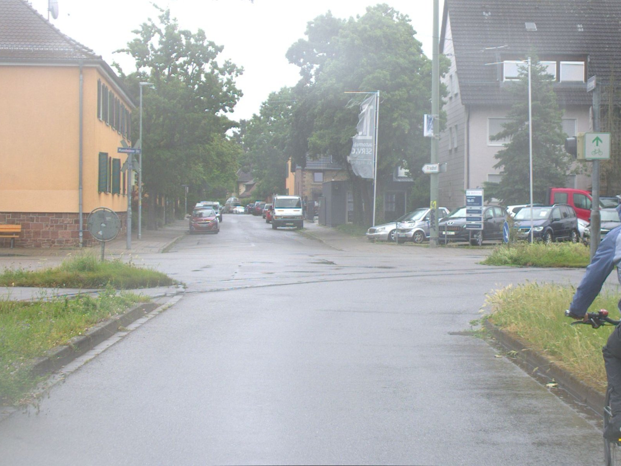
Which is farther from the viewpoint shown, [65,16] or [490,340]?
[65,16]

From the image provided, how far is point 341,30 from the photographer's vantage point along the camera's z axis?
71383 millimetres

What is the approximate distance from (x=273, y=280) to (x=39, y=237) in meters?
23.1

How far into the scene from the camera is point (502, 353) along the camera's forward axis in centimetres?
1508

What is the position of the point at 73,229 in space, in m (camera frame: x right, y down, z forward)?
(-8.58, -0.14, 48.27)

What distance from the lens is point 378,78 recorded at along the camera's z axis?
64.2m

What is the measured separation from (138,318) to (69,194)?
106 ft

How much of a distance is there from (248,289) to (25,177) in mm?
25563

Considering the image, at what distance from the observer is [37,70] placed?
157ft

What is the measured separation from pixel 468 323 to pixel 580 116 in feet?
170

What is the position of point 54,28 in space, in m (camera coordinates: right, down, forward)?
(-9.45, -7.48, 49.05)

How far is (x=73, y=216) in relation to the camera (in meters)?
48.2

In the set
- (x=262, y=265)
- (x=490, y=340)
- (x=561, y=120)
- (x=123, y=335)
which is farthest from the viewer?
(x=561, y=120)

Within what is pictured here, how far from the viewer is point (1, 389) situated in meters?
8.65

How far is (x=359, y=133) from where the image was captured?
6551 centimetres

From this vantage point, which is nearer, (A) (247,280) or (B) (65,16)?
(A) (247,280)

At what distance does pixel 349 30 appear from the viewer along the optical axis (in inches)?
2809

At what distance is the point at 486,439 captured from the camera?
909 cm

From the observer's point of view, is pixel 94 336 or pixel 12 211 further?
pixel 12 211

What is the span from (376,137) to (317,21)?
445 inches

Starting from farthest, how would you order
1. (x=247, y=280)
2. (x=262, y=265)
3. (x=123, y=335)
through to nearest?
(x=262, y=265) → (x=247, y=280) → (x=123, y=335)

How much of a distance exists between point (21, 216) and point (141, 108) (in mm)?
18056

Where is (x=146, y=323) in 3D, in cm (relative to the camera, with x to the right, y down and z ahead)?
(-210, 115, 1706)
